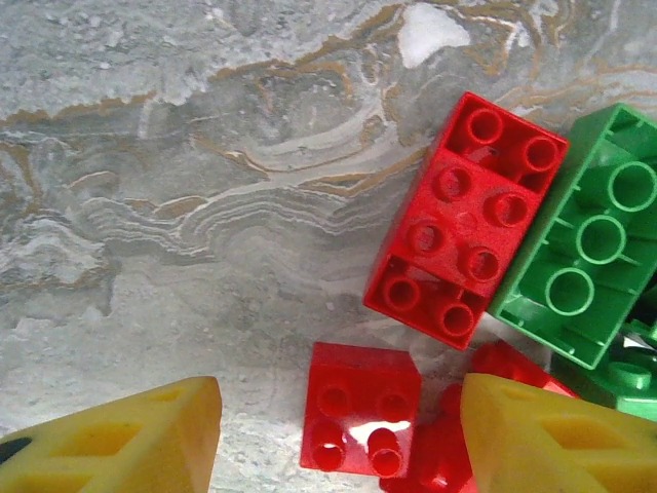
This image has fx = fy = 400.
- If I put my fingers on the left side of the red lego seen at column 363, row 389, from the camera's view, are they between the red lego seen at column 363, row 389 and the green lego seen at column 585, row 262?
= no
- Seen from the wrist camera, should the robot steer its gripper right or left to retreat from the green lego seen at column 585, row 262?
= left
